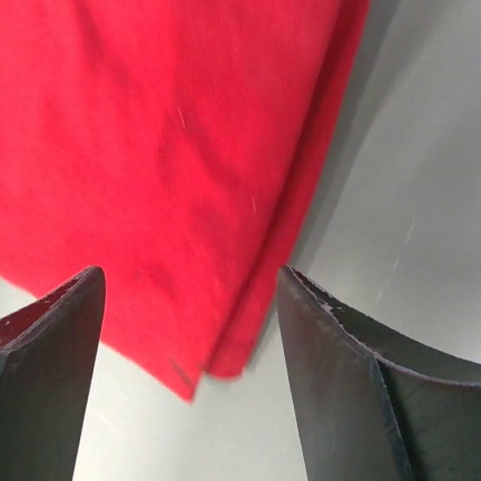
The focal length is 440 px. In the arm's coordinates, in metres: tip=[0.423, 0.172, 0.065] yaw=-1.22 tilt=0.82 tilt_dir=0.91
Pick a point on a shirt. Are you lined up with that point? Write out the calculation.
Shirt: pixel (100, 102)
Where the gripper would land if lowered straight down: (235, 250)
Gap right in the picture ≈ -0.063 m
Gap up in the picture ≈ 0.059 m
Picture right, in the arm's axes = (cos(yaw), sin(yaw)) = (cos(-1.22), sin(-1.22)) = (0.344, -0.939)
Picture up, in the arm's axes = (-sin(yaw), cos(yaw)) = (0.939, 0.344)
Move = gap right × picture right + gap up × picture up = -0.063 × (0.344, -0.939) + 0.059 × (0.939, 0.344) = (0.034, 0.079) m
New position = tip + move = (0.423, 0.172) + (0.034, 0.079) = (0.457, 0.251) m
Distance to move = √(0.034² + 0.079²) = 0.086 m
Lined up (within 0.02 m)? 0.086 ≥ 0.02, so no
